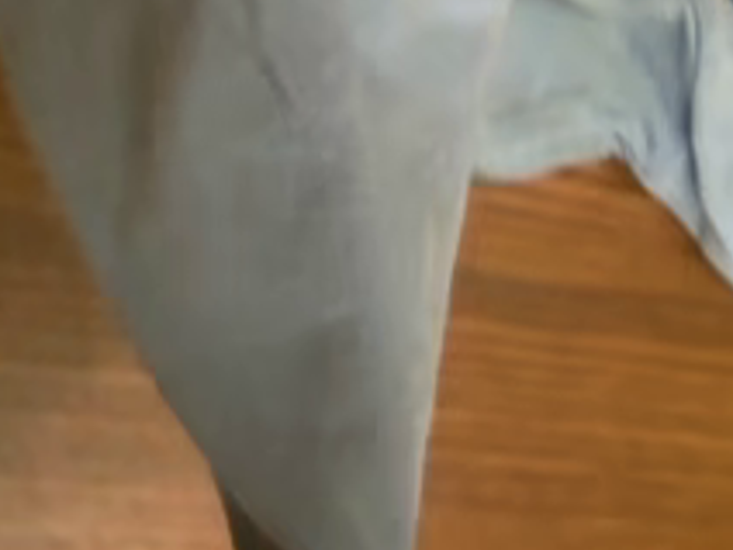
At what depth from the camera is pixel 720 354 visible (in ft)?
0.830

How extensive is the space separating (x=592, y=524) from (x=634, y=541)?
13 millimetres

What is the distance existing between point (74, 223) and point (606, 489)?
0.438 feet

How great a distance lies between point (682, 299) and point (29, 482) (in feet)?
0.463

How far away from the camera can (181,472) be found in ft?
0.735

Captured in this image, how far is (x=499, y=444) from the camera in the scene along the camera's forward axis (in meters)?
0.243

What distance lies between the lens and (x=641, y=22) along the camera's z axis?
217 mm

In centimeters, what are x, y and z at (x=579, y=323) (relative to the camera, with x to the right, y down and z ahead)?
(4.5, 1.0, 24.0)

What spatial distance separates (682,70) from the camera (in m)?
0.222

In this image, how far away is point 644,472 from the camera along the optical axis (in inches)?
10.10

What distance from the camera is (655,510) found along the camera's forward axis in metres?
0.261

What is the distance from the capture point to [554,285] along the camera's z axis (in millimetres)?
236

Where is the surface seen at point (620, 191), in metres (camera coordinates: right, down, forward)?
(0.053, -0.017, 0.234)

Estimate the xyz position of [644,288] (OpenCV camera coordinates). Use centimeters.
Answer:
(6.0, 0.3, 24.2)

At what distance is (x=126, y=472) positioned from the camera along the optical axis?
22.1cm
